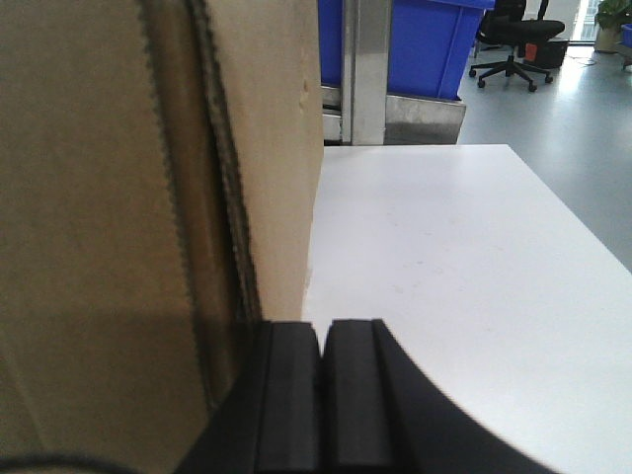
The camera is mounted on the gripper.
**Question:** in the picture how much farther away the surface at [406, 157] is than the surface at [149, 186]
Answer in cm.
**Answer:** about 55.4 centimetres

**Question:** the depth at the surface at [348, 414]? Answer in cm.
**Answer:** about 7.7 centimetres

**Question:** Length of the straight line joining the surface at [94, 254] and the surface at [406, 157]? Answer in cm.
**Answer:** about 57.7 centimetres

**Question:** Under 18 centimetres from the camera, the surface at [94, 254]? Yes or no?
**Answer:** yes

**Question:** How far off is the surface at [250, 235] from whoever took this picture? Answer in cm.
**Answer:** about 11.5 centimetres

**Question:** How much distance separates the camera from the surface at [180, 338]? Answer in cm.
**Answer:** about 11.4 centimetres

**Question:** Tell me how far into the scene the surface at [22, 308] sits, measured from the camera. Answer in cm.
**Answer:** about 11.1 centimetres

